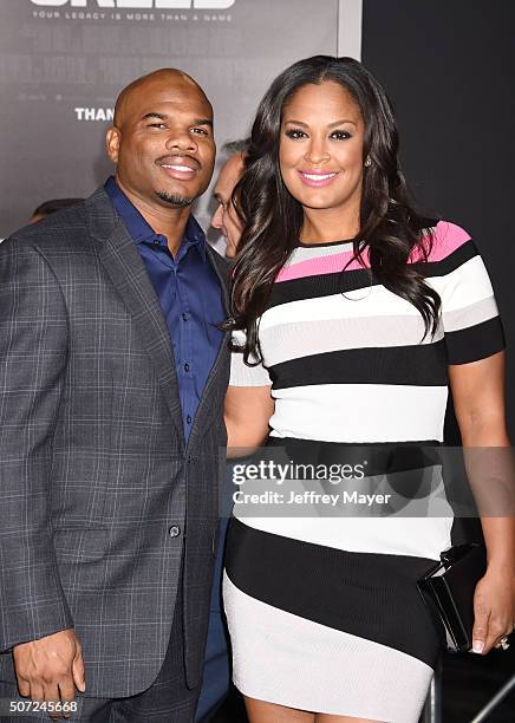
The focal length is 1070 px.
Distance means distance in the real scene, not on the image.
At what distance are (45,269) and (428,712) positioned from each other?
1.56 metres

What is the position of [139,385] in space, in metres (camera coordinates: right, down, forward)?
(-0.24, 0.05, 2.15)

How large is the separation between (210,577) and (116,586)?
26cm

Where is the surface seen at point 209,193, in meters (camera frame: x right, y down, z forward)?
(-0.18, -0.65, 4.13)

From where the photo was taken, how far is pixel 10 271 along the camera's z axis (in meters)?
2.07

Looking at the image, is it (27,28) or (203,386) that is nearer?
(203,386)

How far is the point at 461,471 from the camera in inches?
92.1

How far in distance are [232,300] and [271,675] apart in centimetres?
81

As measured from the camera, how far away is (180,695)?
2326 millimetres

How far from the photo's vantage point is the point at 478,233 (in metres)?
4.24

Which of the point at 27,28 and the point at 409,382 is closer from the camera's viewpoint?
the point at 409,382

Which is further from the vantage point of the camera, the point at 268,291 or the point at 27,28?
the point at 27,28

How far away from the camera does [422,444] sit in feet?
7.20

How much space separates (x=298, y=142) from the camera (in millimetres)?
2322

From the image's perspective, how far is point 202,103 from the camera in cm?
236

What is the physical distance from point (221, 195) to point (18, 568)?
1.41m

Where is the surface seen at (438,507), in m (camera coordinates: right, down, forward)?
(0.37, 0.30, 2.22)

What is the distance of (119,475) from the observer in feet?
7.03

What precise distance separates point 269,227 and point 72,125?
1.92 metres

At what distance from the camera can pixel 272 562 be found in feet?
7.32

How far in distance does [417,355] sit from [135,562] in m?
0.72
